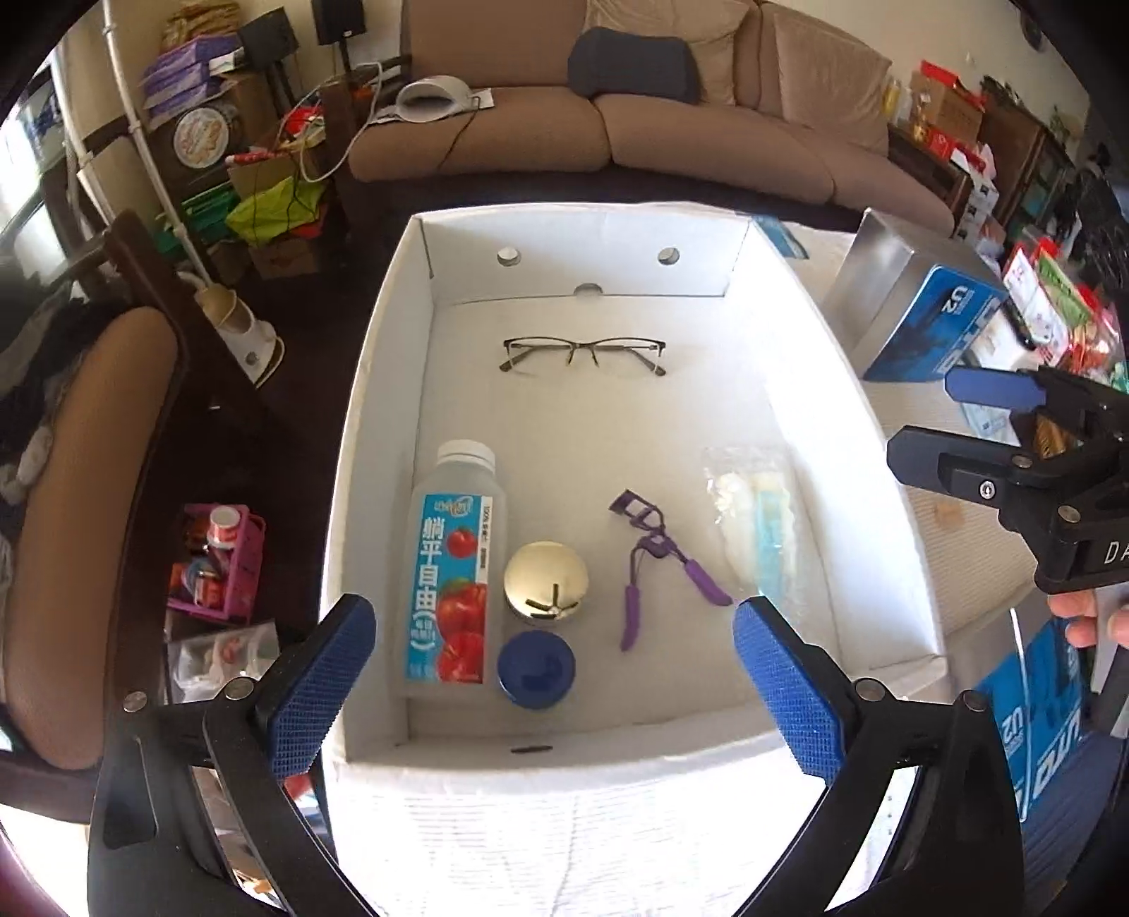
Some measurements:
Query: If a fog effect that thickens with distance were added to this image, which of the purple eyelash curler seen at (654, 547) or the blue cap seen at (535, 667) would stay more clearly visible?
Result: The blue cap.
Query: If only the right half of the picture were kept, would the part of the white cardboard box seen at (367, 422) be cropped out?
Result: Yes.
